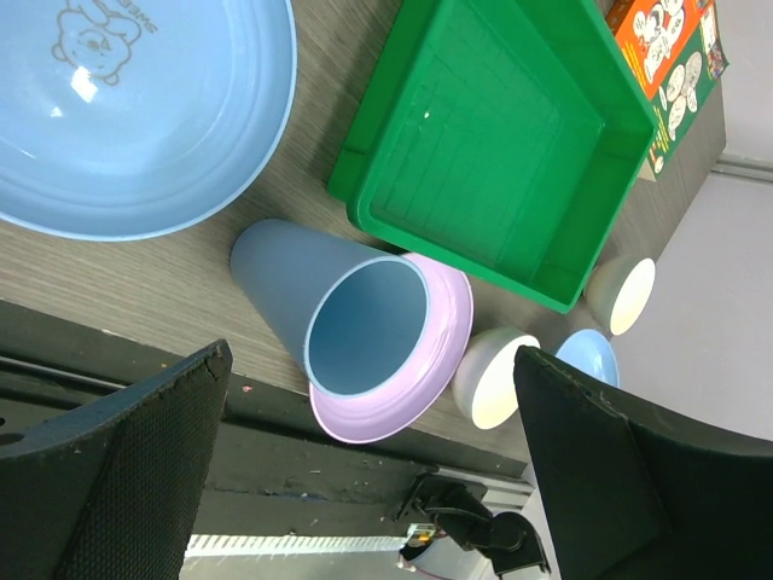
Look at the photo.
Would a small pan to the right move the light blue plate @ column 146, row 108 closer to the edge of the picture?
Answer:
yes
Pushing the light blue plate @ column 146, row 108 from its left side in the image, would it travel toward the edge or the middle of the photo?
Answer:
the middle
